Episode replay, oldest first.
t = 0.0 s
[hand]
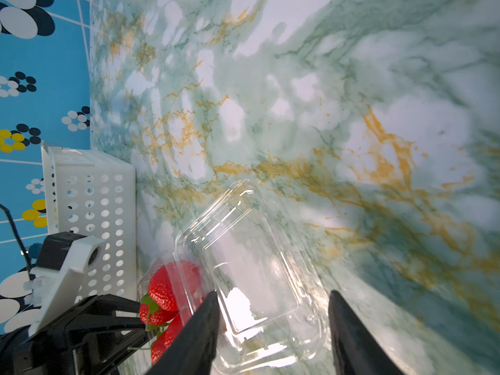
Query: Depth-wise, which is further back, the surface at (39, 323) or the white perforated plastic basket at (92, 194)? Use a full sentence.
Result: Of the surface at (39, 323) and the white perforated plastic basket at (92, 194), the more distant from the viewpoint is the white perforated plastic basket at (92, 194).
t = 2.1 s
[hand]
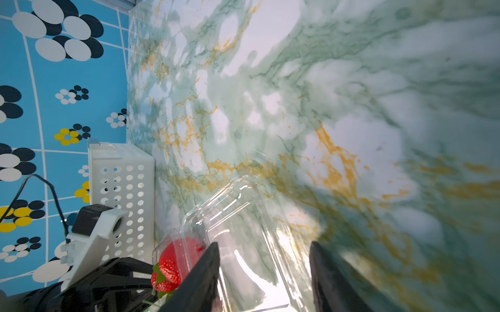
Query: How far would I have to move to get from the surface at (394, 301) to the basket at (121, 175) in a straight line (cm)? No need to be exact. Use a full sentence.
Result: The estimated distance from the basket at (121, 175) to the surface at (394, 301) is 34 cm.
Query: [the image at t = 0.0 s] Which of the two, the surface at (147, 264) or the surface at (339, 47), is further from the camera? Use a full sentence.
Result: For the surface at (147, 264) versus the surface at (339, 47), the deeper object is the surface at (147, 264).
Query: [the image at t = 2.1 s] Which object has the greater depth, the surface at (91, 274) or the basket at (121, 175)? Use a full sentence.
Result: Comparing how far the surface at (91, 274) and the basket at (121, 175) are from the camera, the farther is the basket at (121, 175).
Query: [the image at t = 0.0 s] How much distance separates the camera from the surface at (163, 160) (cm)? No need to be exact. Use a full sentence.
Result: The range from the camera to the surface at (163, 160) is 25 cm.
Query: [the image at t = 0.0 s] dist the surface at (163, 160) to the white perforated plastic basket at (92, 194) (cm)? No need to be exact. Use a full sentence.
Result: The Euclidean distance from the surface at (163, 160) to the white perforated plastic basket at (92, 194) measures 11 cm.
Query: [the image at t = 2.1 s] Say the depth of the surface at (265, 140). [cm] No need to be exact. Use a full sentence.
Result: By my estimate, the surface at (265, 140) is 12 cm from the camera.
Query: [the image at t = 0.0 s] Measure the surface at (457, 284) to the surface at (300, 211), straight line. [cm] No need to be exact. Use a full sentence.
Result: The direct distance between the surface at (457, 284) and the surface at (300, 211) works out to 7 cm.
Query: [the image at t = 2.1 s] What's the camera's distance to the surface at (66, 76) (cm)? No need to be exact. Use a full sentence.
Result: Along the camera's viewing axis, the surface at (66, 76) is 45 cm out.
